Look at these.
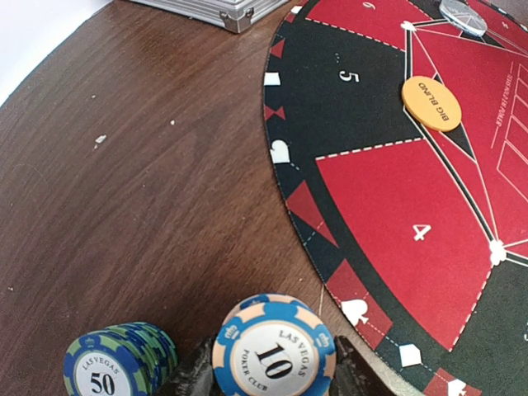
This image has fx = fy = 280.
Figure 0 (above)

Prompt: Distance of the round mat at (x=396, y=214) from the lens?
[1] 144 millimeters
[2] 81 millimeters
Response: 1

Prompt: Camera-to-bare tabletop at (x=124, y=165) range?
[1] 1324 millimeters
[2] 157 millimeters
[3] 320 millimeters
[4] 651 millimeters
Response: 2

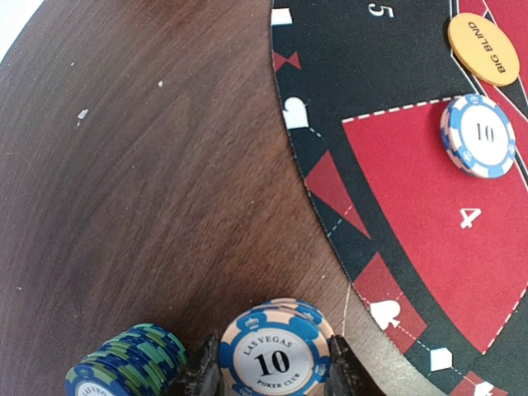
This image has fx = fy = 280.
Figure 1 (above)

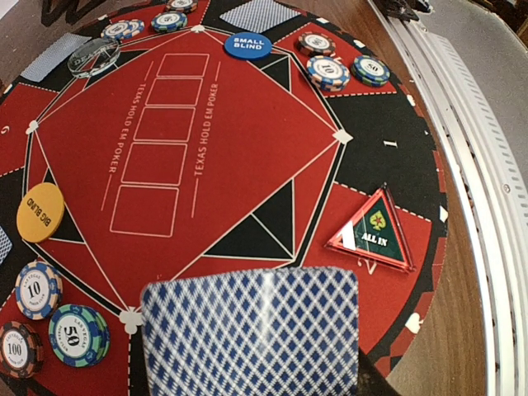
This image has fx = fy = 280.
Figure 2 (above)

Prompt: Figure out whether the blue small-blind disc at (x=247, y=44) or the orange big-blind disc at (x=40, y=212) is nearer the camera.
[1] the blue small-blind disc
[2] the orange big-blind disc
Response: 2

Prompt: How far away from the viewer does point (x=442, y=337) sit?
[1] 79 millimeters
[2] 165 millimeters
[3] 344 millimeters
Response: 2

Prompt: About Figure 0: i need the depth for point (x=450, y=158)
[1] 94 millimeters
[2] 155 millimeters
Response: 2

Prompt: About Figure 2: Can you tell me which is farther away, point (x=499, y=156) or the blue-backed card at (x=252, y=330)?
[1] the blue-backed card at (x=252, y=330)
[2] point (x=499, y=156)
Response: 2

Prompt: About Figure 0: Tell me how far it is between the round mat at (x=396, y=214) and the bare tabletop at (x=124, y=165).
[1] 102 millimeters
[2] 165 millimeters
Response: 2

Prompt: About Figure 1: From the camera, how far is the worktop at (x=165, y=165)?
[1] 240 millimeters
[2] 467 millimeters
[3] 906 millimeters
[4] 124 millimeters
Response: 4

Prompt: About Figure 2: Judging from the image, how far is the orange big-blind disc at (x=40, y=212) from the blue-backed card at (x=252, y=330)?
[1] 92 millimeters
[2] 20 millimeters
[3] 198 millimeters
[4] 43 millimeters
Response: 3

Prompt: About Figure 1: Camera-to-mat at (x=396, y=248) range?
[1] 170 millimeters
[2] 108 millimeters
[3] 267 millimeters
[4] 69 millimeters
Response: 2

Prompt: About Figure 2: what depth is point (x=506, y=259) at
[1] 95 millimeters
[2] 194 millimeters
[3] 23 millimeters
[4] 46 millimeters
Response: 2

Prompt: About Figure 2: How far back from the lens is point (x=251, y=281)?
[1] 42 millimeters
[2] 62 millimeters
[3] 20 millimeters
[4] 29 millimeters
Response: 2

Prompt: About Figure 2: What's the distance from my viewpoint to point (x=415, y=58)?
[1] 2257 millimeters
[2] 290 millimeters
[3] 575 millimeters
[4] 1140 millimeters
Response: 2

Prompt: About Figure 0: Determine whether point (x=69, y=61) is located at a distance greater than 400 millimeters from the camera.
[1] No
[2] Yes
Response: 1

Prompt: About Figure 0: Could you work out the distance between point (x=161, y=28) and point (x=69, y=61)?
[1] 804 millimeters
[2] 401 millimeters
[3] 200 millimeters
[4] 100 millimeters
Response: 4

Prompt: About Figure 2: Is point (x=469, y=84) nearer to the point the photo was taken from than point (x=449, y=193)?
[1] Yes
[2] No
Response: 2

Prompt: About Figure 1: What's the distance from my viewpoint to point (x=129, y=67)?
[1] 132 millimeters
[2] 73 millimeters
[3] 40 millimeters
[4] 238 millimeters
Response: 1

